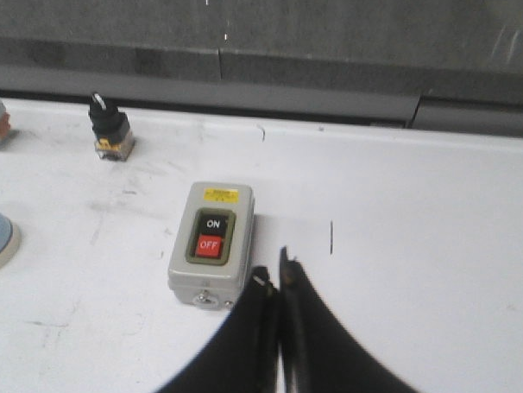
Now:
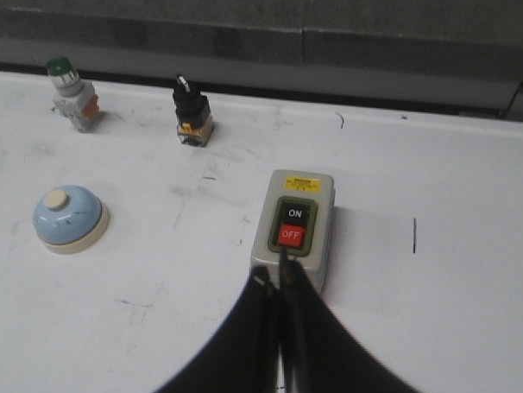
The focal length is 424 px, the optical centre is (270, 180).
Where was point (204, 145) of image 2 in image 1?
[125, 160]
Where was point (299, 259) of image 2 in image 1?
[216, 267]
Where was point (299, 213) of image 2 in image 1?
[217, 224]
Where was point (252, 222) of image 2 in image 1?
[174, 235]
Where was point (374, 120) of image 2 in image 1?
[292, 134]
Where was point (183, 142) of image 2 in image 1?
[102, 157]
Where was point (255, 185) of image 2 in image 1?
[177, 199]
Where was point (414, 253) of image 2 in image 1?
[331, 254]
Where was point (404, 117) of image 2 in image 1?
[320, 129]
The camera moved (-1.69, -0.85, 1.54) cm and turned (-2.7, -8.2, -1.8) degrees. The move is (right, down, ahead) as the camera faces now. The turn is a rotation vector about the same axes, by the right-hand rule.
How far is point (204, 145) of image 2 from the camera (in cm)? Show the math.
Match in image 1: (125, 160)
Lens distortion: small
Corrected for the turn = (125, 160) rotated by (2.7, 8.2, 1.8) degrees = (191, 138)
Shift in x = 191 - 204 = -13 px
Pixels from centre = 191 - 270 = -79 px
Depth = (focal length · move right - pixels from centre · move ahead) / shift = (424 · (-1.69) - (-79) · 1.54) / (-13) = (-716.56 - (-121.66)) / (-13) = -594.9 / (-13) = 45.8 cm
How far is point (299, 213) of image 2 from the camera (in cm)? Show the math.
Match in image 1: (217, 224)
Lens distortion: small
Corrected for the turn = (217, 224) rotated by (2.7, 8.2, 1.8) degrees = (277, 203)
Shift in x = 277 - 299 = -22 px
Pixels from centre = 277 - 270 = 7 px
Depth = (focal length · move right - pixels from centre · move ahead) / shift = (424 · (-1.69) - 7 · 1.54) / (-22) = (-716.56 - 10.78) / (-22) = -727.34 / (-22) = 33.1 cm
